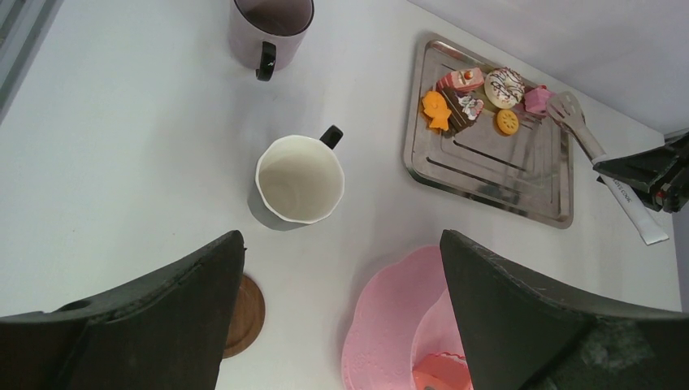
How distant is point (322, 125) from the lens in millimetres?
464

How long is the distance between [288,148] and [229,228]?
0.124 metres

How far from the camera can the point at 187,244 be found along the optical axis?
37.3cm

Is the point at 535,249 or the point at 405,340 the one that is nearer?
the point at 405,340

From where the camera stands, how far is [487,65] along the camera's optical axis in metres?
0.600

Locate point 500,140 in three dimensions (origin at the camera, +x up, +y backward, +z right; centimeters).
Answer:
(9.3, -58.6, 26.0)

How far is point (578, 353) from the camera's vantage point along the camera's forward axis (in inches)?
2.44

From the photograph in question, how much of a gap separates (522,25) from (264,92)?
1.497 feet

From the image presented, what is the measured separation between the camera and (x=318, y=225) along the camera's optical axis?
43.5 centimetres

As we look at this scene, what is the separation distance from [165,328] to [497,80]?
24.28 inches

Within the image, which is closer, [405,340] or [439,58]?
[405,340]

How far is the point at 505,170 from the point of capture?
577 millimetres

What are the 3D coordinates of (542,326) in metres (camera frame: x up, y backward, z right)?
(-0.028, -0.074, 0.042)

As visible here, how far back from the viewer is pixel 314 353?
0.402m

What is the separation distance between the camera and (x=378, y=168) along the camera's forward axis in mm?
484

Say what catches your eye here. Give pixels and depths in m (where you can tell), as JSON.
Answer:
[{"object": "black mug", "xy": [299, 181], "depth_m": 0.403}, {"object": "mauve mug", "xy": [267, 24]}, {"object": "pink cube cake", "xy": [538, 99], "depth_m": 0.610}]

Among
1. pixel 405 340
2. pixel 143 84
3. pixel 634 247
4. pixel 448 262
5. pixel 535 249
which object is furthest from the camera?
pixel 634 247

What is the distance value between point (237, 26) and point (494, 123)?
429 millimetres
